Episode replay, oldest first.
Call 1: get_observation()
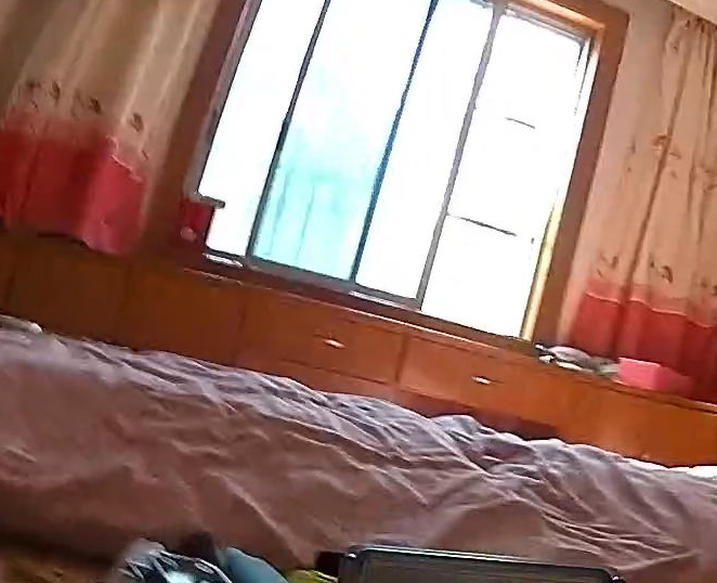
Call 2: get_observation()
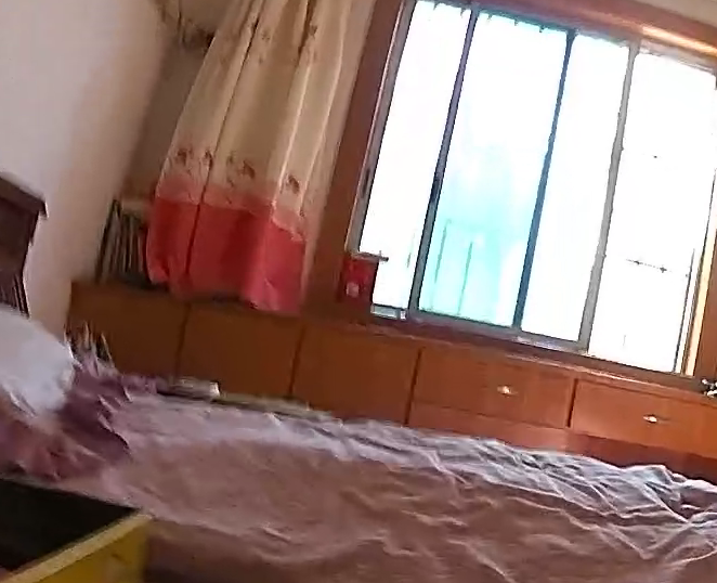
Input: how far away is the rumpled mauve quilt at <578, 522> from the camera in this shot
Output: From the viewpoint of this photo, the rumpled mauve quilt at <578, 522> is 0.79 metres away.
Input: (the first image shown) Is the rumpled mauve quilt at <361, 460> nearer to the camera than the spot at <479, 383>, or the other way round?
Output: In the comparison between the spot at <479, 383> and the rumpled mauve quilt at <361, 460>, the closer to the camera is the rumpled mauve quilt at <361, 460>.
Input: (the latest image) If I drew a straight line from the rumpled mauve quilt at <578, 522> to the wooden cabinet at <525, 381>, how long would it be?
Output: distance from the rumpled mauve quilt at <578, 522> to the wooden cabinet at <525, 381> is roughly 1.92 metres
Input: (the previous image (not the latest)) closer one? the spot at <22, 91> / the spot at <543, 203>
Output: Between the spot at <22, 91> and the spot at <543, 203>, the one that comes first in depth is the spot at <22, 91>.
